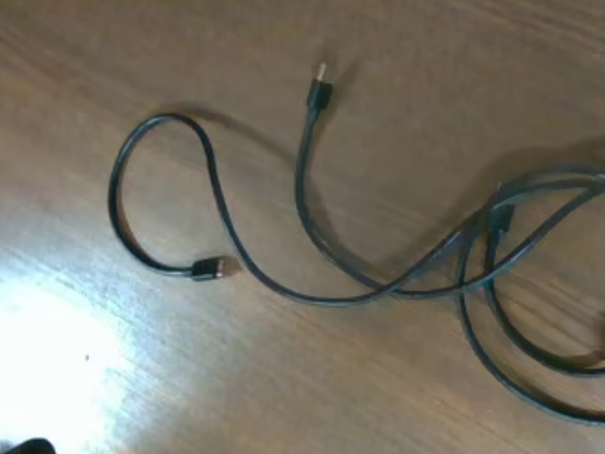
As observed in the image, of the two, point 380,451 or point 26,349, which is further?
point 26,349

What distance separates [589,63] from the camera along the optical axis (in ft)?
1.195

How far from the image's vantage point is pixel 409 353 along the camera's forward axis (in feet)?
1.308

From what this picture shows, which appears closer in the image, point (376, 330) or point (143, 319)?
point (376, 330)

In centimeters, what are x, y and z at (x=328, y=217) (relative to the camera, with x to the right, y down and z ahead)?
(1.9, -0.6, 42.3)

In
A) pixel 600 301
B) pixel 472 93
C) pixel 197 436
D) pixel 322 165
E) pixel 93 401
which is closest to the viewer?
pixel 600 301

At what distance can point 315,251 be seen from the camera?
16.76 inches

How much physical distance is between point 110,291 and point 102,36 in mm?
202

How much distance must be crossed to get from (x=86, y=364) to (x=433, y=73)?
1.151 ft

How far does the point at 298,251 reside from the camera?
1.410 feet

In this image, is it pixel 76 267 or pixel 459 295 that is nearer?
pixel 459 295

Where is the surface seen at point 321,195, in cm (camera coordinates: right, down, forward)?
(1.4, -2.1, 42.5)

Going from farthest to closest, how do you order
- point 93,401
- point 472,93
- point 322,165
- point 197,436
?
point 93,401 > point 197,436 > point 322,165 > point 472,93

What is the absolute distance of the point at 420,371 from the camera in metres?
0.395

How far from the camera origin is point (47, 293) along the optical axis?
50.9 cm

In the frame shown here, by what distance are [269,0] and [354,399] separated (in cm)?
29.0

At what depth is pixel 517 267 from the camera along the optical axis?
0.375m

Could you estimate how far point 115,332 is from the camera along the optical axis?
48.4cm

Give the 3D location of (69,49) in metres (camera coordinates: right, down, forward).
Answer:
(-0.186, -0.142, 0.507)

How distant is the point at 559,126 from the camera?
36.9 cm

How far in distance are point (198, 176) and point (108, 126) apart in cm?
9.1

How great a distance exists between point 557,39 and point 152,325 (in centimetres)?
35.1

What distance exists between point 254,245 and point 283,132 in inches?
3.30
